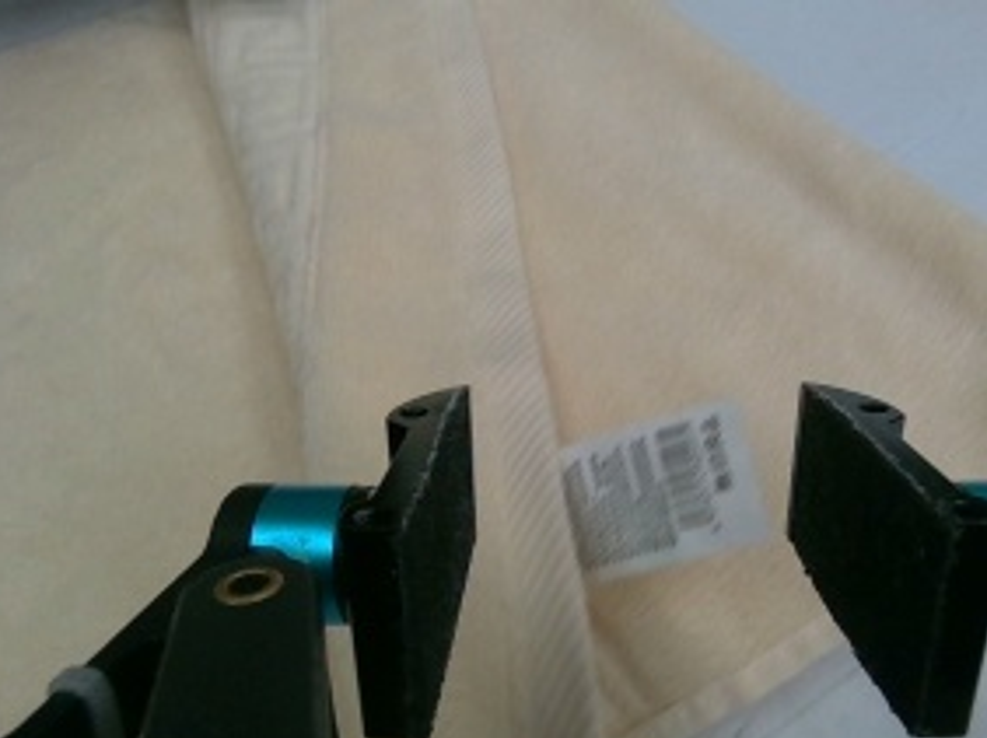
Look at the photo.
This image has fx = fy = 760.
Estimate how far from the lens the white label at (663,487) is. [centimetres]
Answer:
17.6 cm.
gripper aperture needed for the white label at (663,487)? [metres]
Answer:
It measures about 0.044 m.
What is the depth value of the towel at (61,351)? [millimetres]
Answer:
The towel at (61,351) sits about 220 mm away.
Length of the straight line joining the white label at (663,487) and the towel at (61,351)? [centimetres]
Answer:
Best guess: 17.8 cm.
